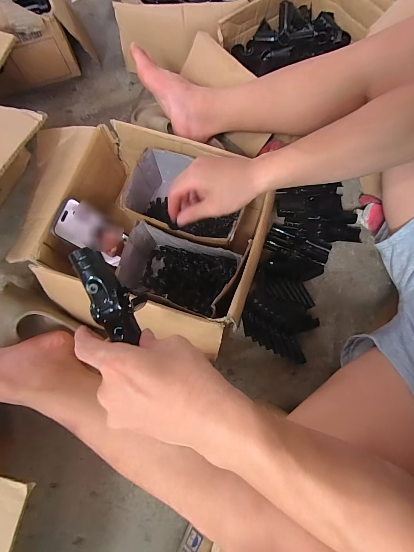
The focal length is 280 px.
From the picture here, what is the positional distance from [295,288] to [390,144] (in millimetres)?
274

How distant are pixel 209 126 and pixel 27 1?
1.788ft

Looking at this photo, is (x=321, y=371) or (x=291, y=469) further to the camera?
(x=321, y=371)

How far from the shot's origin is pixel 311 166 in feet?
1.15

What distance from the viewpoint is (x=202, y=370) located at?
0.714 ft

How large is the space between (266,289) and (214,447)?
0.35 metres

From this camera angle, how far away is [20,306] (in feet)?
1.52

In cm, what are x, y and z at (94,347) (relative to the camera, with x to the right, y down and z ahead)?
(-9.0, 5.9, 23.5)

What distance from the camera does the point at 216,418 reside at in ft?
0.66

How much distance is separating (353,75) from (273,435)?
510 mm

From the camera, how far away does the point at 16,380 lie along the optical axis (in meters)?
0.40

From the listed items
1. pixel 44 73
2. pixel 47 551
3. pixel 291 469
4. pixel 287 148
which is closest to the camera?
pixel 291 469

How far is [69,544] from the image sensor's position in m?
0.43

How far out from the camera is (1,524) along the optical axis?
30.8 cm

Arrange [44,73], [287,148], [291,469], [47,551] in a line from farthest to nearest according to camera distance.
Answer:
[44,73]
[47,551]
[287,148]
[291,469]

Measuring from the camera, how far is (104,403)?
21.9cm

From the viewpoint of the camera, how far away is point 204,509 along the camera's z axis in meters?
0.29

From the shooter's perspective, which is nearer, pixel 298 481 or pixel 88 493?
pixel 298 481

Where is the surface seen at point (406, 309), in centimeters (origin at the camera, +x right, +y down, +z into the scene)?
(31.6, 5.3, 42.3)

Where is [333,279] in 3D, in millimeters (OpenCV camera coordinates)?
(258, 7, 553)

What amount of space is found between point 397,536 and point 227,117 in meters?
0.62

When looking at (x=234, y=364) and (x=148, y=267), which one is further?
(x=148, y=267)

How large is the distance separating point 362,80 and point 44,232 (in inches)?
21.35
